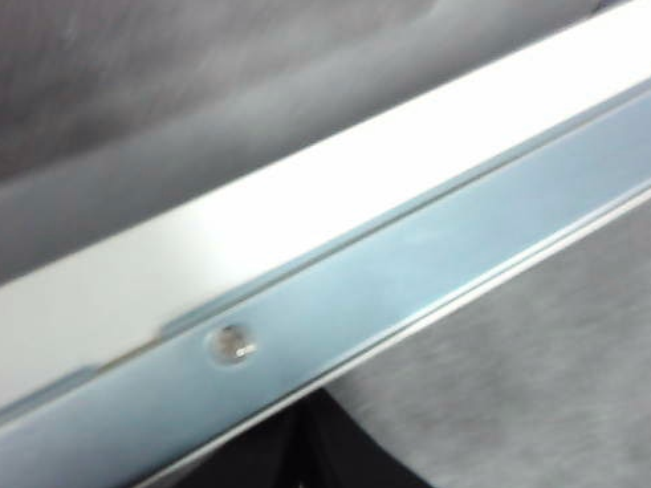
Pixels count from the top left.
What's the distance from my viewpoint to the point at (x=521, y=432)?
about 17.3 cm
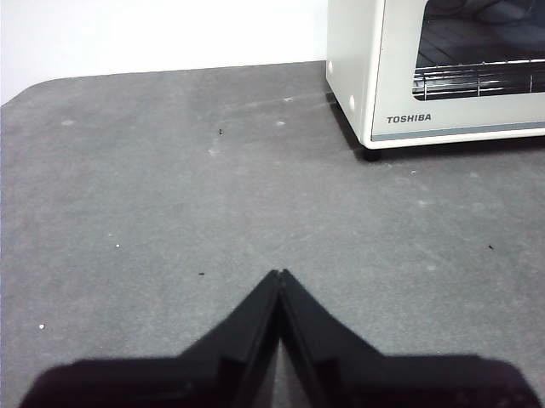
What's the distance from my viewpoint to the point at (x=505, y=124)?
about 36.8 cm
